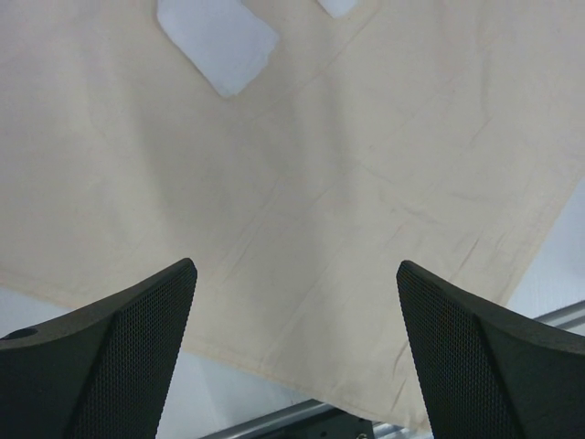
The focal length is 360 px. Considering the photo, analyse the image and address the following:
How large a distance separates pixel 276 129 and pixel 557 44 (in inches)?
10.44

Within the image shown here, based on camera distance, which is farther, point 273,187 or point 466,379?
point 273,187

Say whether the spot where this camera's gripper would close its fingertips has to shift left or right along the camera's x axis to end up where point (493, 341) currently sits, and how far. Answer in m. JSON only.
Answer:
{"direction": "right", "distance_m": 0.044}

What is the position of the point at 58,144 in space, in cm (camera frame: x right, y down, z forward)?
(-16.4, -5.3, 24.0)

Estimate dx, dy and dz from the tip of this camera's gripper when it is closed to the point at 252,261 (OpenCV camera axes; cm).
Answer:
(-3.6, 1.1, 14.3)

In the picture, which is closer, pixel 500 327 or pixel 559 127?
pixel 500 327

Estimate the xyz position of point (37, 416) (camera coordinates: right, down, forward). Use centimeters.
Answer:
(-4.6, 3.5, 6.3)

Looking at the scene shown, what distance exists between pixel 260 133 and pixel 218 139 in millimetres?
32

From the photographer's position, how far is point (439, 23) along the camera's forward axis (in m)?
0.284

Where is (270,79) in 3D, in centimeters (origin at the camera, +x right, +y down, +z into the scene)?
(-2.1, -10.6, 26.3)

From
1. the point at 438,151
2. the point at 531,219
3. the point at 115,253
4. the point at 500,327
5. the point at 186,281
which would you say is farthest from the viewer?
the point at 531,219

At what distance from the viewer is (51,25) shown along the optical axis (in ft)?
0.738

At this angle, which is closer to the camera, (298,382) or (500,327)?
(500,327)

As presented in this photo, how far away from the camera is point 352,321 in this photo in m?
0.327

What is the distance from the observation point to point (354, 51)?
0.273m

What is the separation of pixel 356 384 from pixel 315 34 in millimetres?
310

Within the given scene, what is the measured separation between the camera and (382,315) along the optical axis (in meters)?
0.333

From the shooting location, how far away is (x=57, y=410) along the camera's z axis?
0.066 meters

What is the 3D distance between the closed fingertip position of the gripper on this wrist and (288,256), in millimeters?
149

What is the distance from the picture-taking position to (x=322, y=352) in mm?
326

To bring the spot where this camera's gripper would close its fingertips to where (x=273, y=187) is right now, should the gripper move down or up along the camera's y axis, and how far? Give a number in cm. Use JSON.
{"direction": "up", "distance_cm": 4.8}

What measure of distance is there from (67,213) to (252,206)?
132 mm

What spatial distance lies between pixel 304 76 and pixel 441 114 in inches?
4.83

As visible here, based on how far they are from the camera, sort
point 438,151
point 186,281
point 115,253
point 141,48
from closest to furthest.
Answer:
point 186,281
point 141,48
point 115,253
point 438,151

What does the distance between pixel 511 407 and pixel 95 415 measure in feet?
0.289

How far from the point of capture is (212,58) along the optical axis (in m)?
0.250

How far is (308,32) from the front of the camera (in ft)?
0.860
